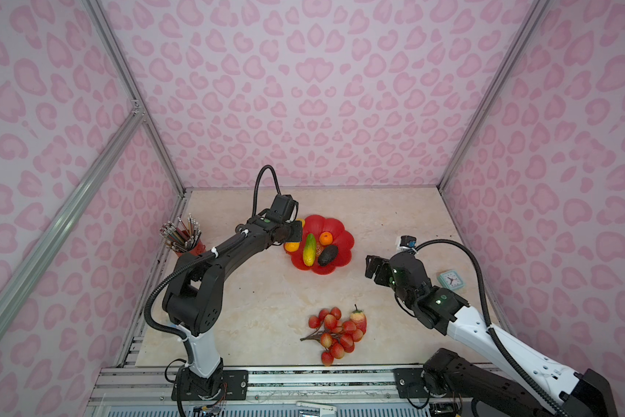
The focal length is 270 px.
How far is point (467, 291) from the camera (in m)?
0.924
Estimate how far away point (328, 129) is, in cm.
105.2
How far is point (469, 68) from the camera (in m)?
0.881
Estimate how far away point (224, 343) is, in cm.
82.5
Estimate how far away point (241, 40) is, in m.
0.827
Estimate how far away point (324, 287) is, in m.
0.940
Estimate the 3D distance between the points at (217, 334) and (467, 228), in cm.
102.2
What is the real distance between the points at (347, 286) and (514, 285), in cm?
53.1
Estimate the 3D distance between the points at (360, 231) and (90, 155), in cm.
91.4
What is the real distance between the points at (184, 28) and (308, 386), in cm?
107.9
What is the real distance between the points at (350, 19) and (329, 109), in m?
0.274
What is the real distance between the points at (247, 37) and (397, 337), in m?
1.011
